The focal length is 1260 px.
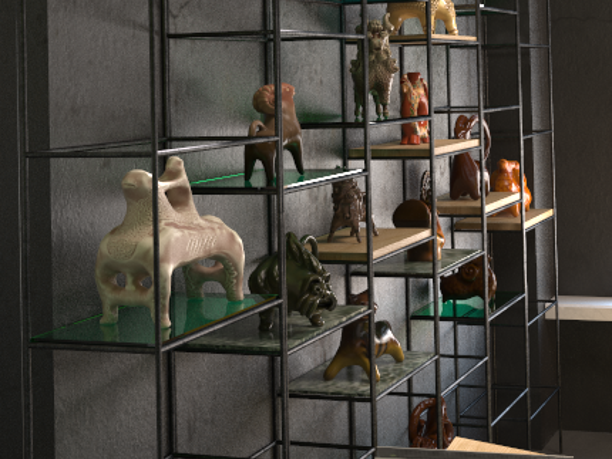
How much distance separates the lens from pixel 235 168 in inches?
120

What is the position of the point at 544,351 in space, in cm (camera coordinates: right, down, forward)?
(97, 50, 516)

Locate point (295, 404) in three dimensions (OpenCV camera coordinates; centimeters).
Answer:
(-2, 45, 341)

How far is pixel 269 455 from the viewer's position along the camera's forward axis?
10.8ft

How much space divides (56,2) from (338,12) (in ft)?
4.45

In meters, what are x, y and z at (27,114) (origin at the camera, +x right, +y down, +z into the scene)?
(-0.51, -0.22, 2.40)

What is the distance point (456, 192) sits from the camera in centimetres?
425

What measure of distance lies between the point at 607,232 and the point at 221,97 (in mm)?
2669

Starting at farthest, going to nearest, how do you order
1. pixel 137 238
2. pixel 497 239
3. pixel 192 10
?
1. pixel 497 239
2. pixel 192 10
3. pixel 137 238

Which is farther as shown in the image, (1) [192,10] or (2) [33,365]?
(1) [192,10]

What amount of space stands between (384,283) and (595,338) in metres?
1.63

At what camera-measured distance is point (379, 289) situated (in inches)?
156

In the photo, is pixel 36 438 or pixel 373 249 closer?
pixel 36 438

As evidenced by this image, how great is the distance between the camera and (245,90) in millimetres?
3093

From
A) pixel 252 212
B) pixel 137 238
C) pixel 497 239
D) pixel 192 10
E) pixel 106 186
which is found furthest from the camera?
pixel 497 239

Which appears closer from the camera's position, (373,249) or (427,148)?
(373,249)

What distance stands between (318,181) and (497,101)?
91.6 inches

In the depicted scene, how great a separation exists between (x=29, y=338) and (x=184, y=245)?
315mm

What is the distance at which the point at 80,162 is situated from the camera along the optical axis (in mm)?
2480

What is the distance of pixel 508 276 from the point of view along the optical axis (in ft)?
16.7

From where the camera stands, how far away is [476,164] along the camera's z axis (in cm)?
424

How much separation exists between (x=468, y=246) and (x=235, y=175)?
1.96 m

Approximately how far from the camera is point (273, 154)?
284cm
